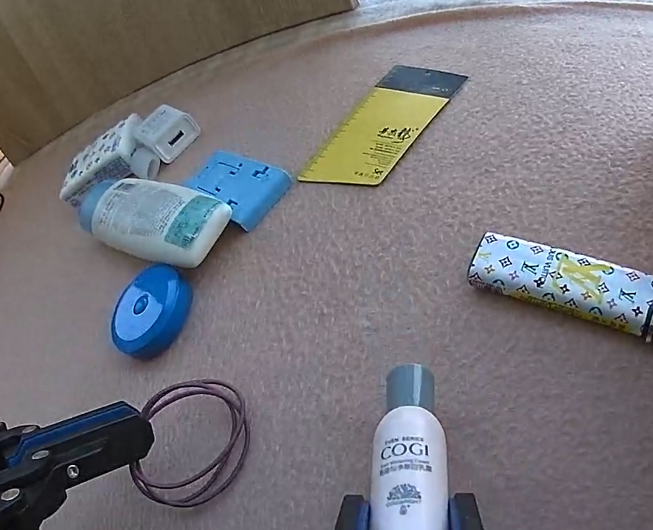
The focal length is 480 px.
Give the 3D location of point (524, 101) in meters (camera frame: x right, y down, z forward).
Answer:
(0.094, -0.088, 0.219)

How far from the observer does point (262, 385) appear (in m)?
0.189

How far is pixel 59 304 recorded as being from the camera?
1.010 feet

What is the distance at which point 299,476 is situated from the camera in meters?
0.160

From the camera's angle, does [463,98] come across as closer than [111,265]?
Yes

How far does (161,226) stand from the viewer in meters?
0.241

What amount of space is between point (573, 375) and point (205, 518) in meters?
0.149

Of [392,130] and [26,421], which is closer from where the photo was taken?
[392,130]

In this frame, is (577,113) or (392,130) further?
(392,130)

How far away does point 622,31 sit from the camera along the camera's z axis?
228mm

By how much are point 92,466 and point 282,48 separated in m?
0.331

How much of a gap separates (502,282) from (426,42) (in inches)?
7.85

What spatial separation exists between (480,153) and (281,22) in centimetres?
26.9

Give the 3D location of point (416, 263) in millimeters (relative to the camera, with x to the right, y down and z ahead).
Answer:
(35, -1, 189)

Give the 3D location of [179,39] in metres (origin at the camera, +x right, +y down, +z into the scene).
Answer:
(-0.148, -0.227, 0.420)

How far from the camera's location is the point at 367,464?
151mm

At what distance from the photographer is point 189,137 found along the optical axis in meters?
0.329

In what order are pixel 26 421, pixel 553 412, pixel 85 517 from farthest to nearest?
pixel 26 421, pixel 85 517, pixel 553 412

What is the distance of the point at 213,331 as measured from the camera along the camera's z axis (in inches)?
8.54

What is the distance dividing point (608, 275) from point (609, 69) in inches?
5.68

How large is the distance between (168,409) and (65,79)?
18.46 inches

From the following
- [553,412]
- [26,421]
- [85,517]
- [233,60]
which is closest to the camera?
[553,412]

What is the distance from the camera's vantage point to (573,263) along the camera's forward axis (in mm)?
149
